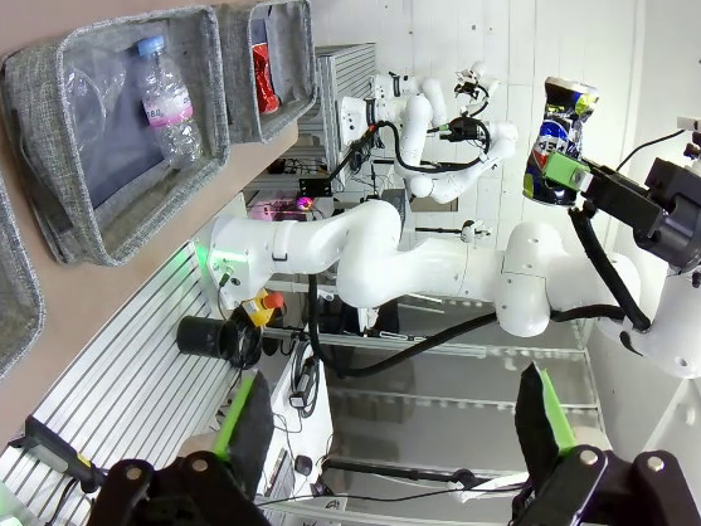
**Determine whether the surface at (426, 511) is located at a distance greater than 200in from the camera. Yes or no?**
no

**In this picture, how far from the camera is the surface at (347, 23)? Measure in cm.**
Depth: 324.9cm.

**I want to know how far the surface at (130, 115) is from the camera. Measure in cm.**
48.0cm or so.

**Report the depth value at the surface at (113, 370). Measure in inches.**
The camera is 26.4in from the surface at (113, 370).

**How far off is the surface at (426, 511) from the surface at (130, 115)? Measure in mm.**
Around 2677mm.

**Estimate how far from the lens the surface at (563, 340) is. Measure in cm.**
Looks like 357.1cm.

